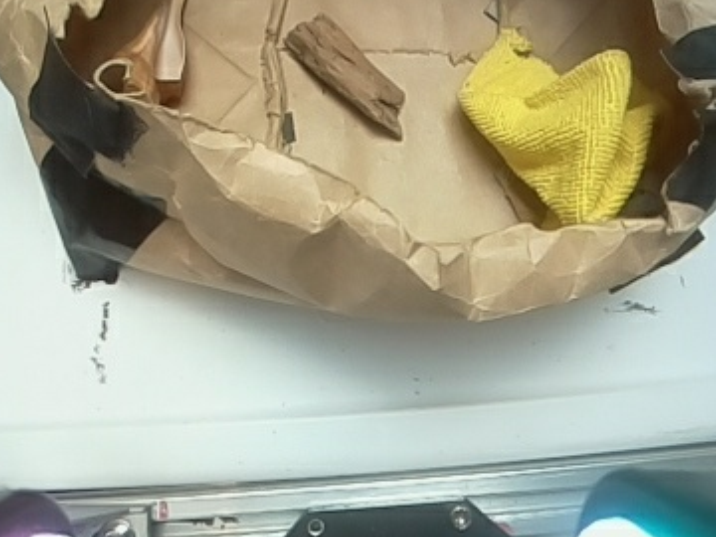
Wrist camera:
Looking at the white lid at (360, 358) and the surface at (703, 42), the one further back is the white lid at (360, 358).
Given the surface at (476, 154) and the surface at (553, 257), the farther one from the lens is the surface at (476, 154).
The camera depth at the surface at (442, 88) is 30.6 cm.
Weighing the surface at (573, 74) against the surface at (422, 86) for camera distance, the nearer is the surface at (573, 74).
